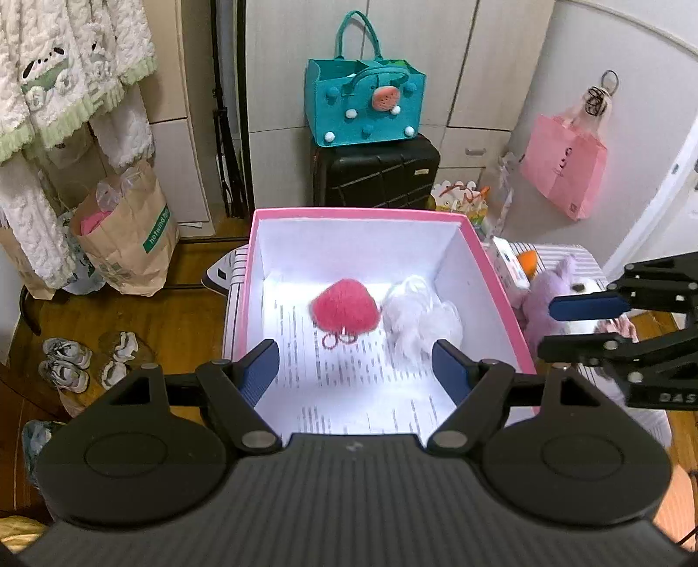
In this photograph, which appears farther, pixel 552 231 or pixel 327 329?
pixel 552 231

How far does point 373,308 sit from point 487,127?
1108 mm

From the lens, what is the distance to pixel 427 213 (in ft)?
0.995

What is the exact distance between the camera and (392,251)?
33.3cm

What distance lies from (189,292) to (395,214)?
1034mm

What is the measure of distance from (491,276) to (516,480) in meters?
0.244

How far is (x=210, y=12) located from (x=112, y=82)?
454 mm

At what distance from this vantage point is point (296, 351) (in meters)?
0.308

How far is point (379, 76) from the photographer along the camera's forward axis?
2.253 ft

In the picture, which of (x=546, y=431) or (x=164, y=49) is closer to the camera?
(x=546, y=431)

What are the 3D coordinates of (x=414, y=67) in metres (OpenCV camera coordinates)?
(0.191, -0.620, 0.854)

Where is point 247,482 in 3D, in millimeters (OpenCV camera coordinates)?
(-18, 36, 44)

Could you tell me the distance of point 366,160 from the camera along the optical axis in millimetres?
821

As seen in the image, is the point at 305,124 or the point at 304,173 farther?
the point at 304,173

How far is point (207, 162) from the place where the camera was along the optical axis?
3.516ft

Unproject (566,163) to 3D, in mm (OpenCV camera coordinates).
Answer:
(702, -345, 860)

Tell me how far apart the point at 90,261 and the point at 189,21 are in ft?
2.620

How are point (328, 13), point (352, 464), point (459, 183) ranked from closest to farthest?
point (352, 464)
point (328, 13)
point (459, 183)

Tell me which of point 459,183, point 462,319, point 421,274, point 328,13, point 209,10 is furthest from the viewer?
point 459,183

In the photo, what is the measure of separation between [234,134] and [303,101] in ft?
1.235

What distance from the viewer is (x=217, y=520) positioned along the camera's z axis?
34mm

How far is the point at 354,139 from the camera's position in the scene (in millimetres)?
814

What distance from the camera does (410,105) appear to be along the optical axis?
0.777m
